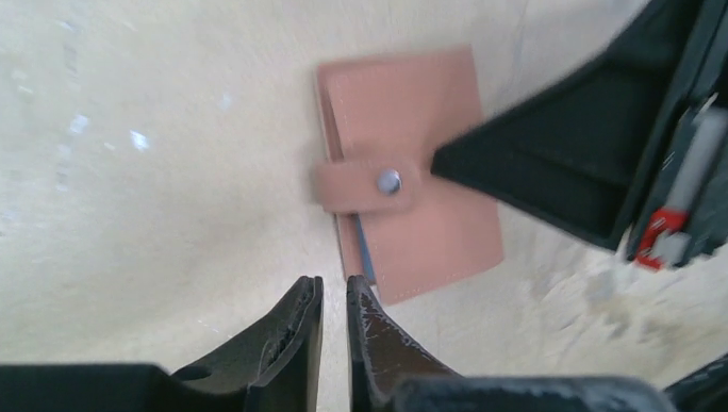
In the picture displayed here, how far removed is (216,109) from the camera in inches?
7.46

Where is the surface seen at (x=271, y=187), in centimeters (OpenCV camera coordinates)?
(-4.1, -0.8, 20.0)

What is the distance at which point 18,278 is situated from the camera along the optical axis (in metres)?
0.170

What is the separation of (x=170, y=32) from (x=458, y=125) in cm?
12.7

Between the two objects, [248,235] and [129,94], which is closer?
[129,94]

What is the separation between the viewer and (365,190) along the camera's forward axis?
0.193 metres

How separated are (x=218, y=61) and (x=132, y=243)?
0.270 ft

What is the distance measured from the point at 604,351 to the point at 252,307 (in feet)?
0.709

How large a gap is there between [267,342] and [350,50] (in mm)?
155

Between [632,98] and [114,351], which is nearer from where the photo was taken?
[632,98]

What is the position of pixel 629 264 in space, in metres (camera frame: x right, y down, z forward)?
(0.163, 0.036, 0.281)

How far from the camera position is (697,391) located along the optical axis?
1.006ft

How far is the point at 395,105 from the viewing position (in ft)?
0.649

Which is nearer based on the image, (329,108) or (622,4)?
(329,108)

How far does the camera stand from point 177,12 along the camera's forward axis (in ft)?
0.595

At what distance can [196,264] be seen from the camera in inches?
7.56

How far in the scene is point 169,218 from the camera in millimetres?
187

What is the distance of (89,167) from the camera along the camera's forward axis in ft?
0.575

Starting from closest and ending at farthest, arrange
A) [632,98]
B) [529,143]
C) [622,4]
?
[632,98] → [529,143] → [622,4]

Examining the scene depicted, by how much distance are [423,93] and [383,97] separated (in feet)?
0.062

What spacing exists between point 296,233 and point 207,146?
54 mm

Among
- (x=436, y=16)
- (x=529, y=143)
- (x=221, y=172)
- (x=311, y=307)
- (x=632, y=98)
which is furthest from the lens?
(x=436, y=16)

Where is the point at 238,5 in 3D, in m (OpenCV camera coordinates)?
(-0.052, -0.083, 0.189)
